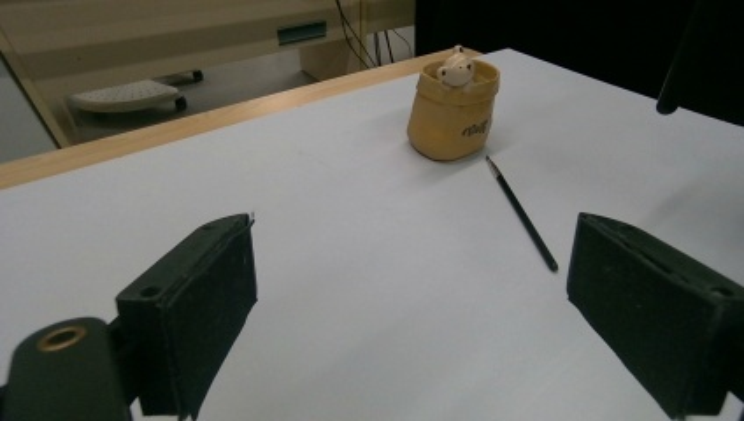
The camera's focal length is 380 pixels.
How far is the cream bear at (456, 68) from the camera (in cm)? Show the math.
Real size: about 2.8 cm
Endpoints: (445, 59), (471, 80)
Size in pixels = sqrt((471 - 445)^2 + (80 - 59)^2) = 33 px
Distance = focal length * real size / size in pixels = 380 * 2.8 / 33 = 32.2 cm
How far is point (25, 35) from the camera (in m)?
1.061
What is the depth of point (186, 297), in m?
0.066
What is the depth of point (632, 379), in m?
0.212
